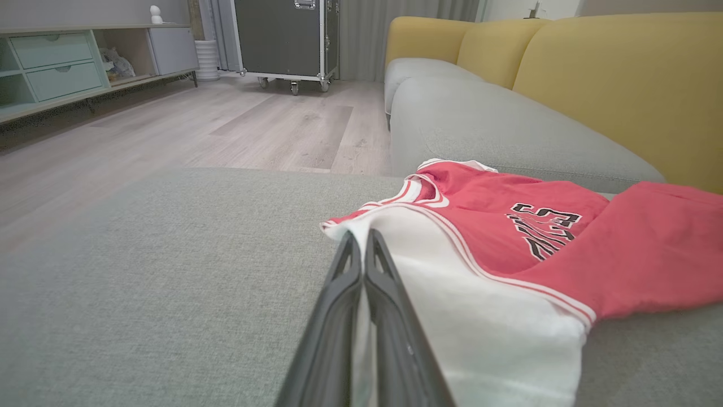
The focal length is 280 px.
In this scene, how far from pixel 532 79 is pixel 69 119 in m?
2.587

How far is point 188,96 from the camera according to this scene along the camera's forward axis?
84.98 inches

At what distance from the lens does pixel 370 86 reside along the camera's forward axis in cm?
302.5

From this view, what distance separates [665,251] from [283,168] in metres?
1.193

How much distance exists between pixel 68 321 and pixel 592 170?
0.776 meters

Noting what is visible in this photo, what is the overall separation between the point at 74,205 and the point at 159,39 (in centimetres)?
172.4

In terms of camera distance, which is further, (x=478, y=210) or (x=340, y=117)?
(x=340, y=117)

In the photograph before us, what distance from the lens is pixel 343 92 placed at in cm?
267.2

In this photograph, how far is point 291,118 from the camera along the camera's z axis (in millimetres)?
1836

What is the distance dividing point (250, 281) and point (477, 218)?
19.4 cm

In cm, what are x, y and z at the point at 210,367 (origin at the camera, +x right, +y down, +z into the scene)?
(-8.4, 8.5, 15.1)

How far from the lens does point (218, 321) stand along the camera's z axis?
0.174 metres

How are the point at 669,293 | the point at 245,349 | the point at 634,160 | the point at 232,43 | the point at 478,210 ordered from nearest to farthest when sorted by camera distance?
the point at 245,349
the point at 669,293
the point at 478,210
the point at 634,160
the point at 232,43

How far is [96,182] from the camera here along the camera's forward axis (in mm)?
1015

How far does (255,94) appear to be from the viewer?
2.385 m

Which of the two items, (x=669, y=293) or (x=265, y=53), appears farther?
(x=265, y=53)

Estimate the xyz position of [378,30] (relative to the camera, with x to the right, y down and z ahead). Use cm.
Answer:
(19.8, -208.3, 307.2)

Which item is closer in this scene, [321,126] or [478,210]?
[478,210]

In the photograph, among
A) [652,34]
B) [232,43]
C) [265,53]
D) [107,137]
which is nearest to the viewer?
[652,34]

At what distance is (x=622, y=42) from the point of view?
0.775m

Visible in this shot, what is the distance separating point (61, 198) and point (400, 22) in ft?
8.434

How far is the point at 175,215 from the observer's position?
27.3cm

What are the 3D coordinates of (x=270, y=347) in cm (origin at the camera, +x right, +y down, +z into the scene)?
(-5.3, 7.8, 16.1)
